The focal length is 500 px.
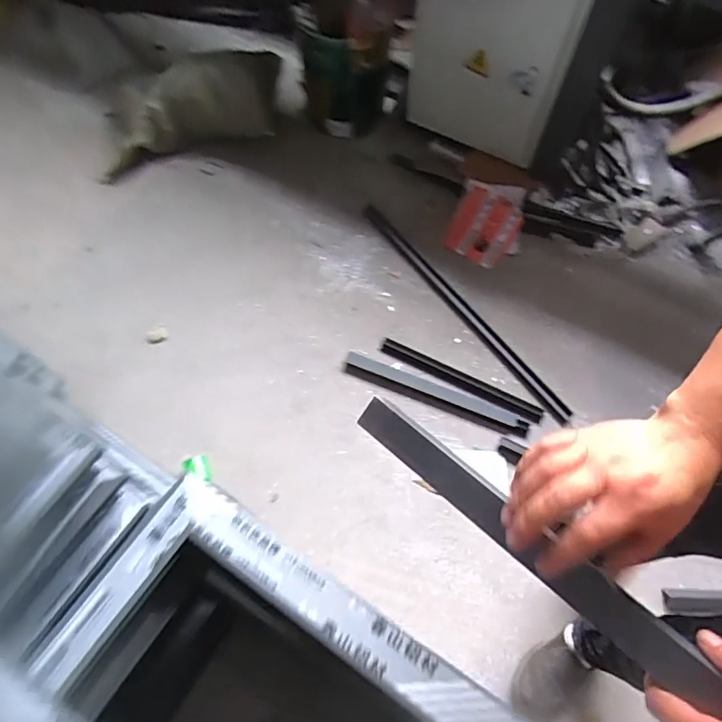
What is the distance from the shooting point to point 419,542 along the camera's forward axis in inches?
43.86

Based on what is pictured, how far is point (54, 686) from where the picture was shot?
1.538 feet

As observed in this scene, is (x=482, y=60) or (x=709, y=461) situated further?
(x=482, y=60)

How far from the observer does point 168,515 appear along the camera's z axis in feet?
1.763

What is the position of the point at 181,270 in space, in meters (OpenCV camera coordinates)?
(-0.494, -0.248, 1.384)

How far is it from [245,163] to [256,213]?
26.5cm

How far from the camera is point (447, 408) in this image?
4.097ft

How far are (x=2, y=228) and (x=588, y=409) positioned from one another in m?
1.666

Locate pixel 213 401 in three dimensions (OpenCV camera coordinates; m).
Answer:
(-0.373, 0.102, 1.274)

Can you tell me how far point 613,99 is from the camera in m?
1.349

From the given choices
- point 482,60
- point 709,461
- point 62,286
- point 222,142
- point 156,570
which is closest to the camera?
point 709,461

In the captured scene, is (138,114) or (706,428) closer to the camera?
(706,428)

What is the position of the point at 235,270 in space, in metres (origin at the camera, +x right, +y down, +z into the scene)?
(-0.340, -0.244, 1.363)

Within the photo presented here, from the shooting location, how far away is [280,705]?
105.2cm

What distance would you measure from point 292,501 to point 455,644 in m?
0.454

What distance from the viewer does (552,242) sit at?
4.780ft

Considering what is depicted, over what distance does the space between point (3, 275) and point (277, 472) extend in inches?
38.37

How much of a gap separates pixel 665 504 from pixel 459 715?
0.908 feet

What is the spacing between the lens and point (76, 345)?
1.347m

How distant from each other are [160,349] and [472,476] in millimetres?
1106

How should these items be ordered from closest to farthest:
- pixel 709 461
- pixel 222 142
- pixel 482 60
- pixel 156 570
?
pixel 709 461
pixel 156 570
pixel 482 60
pixel 222 142

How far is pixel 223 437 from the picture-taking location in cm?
122.8

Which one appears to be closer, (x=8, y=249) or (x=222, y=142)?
(x=8, y=249)
